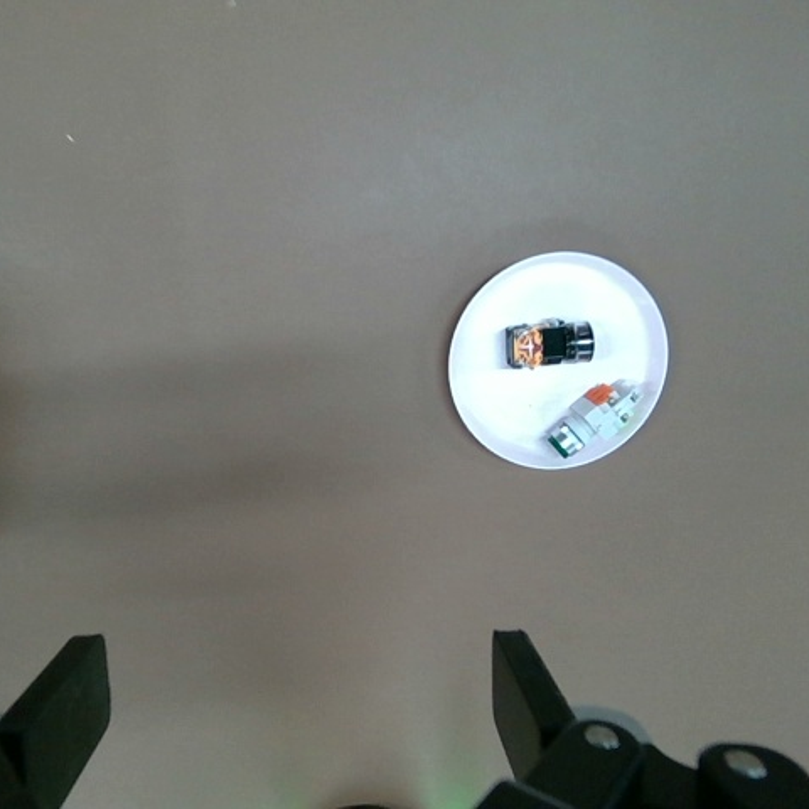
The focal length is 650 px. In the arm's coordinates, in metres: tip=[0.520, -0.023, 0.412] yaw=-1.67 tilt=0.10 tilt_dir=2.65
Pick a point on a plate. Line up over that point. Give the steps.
Plate: at (509, 405)
Going straight down, the gripper lands at: (342, 379)
Offset right in the picture ~ 0.145 m
Offset up in the picture ~ -0.025 m
Picture right, in the arm's axes = (cos(yaw), sin(yaw)) = (cos(-1.67), sin(-1.67)) = (-0.099, -0.995)
Picture up, in the arm's axes = (-sin(yaw), cos(yaw)) = (0.995, -0.099)
Move = offset right * picture right + offset up * picture up = 0.145 * (-0.099, -0.995) + (-0.025) * (0.995, -0.099) = (-0.039, -0.142) m
Target = tip + move = (0.520, -0.023) + (-0.039, -0.142) = (0.481, -0.165) m
Length of the move = sqrt((-0.039)**2 + (-0.142)**2) = 0.147 m
Lined up already (within 0.02 m)? 0.147 >= 0.02, so no
